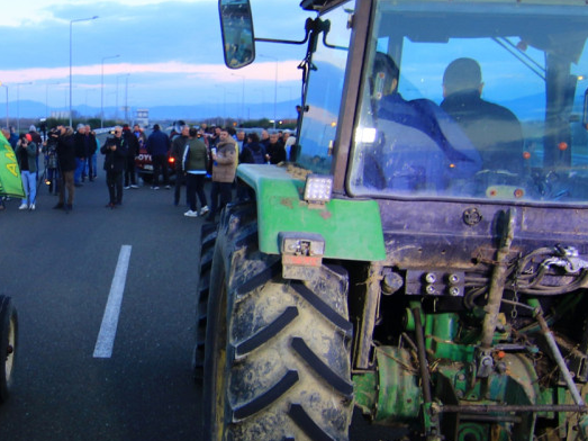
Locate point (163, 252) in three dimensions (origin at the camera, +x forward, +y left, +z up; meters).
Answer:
(11.52, 1.96, -0.48)

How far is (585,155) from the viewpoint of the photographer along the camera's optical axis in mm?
3652

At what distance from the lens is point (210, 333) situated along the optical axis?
4324mm

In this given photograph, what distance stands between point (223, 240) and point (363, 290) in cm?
96

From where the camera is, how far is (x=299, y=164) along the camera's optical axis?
15.2 ft

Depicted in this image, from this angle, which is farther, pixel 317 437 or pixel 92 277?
pixel 92 277

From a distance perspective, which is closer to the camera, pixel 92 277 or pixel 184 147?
pixel 92 277

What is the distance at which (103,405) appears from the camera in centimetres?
520

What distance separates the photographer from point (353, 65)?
11.2 feet

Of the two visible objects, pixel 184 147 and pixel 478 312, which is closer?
pixel 478 312

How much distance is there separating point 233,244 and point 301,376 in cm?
86

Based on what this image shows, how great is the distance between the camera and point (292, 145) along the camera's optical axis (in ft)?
16.6

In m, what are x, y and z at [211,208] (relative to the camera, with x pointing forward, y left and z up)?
(15.13, 1.61, 0.22)

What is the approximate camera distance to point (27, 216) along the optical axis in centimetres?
1565

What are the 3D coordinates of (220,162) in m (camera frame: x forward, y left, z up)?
(14.10, 1.34, 1.03)

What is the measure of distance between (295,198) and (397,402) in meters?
1.02

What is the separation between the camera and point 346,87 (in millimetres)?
3440

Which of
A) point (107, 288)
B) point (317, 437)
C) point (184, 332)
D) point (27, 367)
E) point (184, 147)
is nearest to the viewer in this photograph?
point (317, 437)

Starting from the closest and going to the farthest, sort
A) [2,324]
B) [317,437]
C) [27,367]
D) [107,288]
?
[317,437], [2,324], [27,367], [107,288]

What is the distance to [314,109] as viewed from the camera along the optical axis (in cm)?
440

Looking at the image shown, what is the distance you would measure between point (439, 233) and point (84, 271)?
23.6ft

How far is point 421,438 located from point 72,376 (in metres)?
3.16

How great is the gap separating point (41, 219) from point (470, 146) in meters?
13.0
